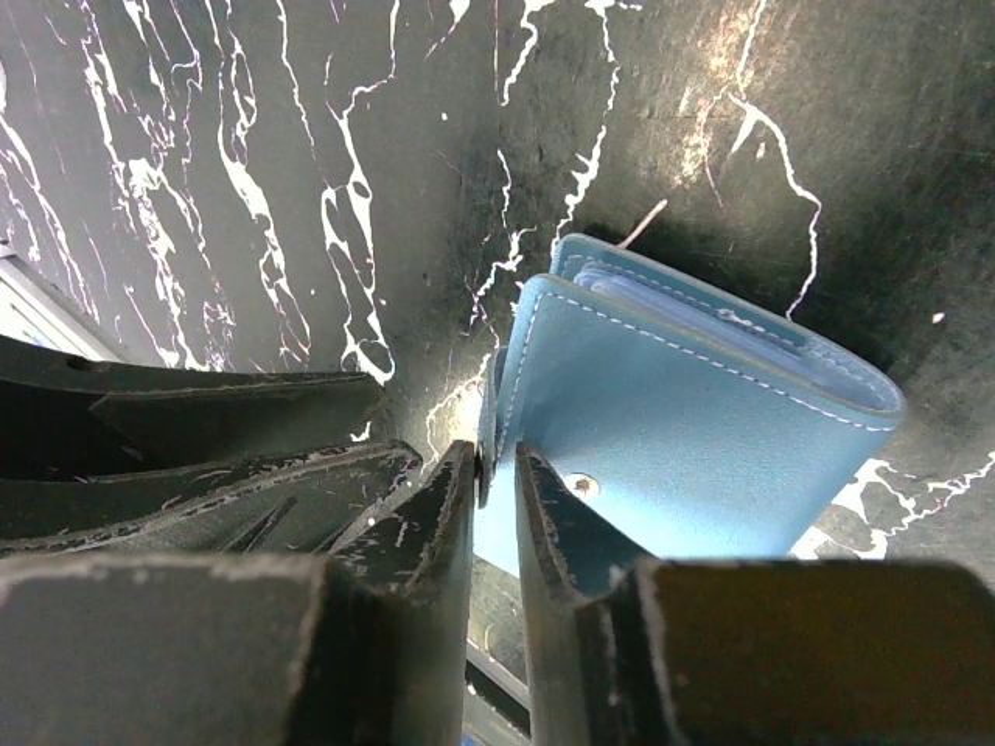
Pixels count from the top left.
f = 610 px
the blue card holder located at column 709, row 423 L/R of the fingertips: right
lens-to-blue card holder distance: 12cm
